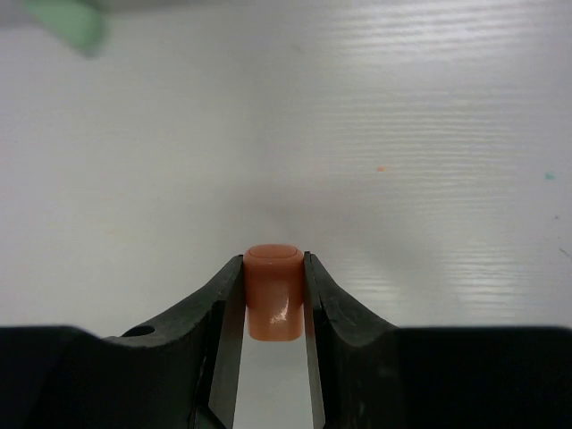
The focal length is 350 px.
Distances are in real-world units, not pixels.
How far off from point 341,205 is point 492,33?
10.8cm

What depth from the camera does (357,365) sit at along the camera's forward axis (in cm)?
4.7

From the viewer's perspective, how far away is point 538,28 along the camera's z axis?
15.8cm

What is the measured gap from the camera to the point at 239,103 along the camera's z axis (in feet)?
0.629

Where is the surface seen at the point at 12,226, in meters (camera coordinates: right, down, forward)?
(-0.191, 0.007, 0.242)

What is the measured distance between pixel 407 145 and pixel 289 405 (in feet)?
0.610

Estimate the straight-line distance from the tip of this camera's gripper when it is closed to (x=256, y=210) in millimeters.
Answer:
63

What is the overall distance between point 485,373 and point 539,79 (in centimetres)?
18.3

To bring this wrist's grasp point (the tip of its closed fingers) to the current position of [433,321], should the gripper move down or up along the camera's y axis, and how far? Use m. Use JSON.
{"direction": "down", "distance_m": 0.042}

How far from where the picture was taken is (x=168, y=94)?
0.648 ft

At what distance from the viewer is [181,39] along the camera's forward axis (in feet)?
0.616

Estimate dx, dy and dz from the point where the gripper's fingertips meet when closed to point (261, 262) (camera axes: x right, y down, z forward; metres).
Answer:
(-0.005, -0.002, -0.015)

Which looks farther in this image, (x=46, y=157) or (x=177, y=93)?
(x=46, y=157)

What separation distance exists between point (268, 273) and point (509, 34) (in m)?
0.155

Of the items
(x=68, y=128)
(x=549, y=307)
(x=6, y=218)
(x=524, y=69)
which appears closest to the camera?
(x=524, y=69)

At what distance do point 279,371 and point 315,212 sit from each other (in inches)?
4.44

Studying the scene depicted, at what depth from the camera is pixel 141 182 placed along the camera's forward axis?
215mm

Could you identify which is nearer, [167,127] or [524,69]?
[524,69]

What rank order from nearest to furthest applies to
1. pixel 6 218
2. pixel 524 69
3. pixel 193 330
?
1. pixel 193 330
2. pixel 524 69
3. pixel 6 218

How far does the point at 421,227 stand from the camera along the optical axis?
192mm

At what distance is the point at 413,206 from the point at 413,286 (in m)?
0.047

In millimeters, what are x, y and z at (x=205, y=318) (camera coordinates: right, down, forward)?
(-20, 24, 83)

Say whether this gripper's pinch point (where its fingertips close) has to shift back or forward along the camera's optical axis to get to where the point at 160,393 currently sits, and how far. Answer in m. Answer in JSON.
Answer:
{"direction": "back", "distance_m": 0.095}

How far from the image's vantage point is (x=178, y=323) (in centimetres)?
8.0

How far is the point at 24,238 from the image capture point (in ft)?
0.797

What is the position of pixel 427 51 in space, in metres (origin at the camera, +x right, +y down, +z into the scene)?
(0.067, -0.080, 0.169)
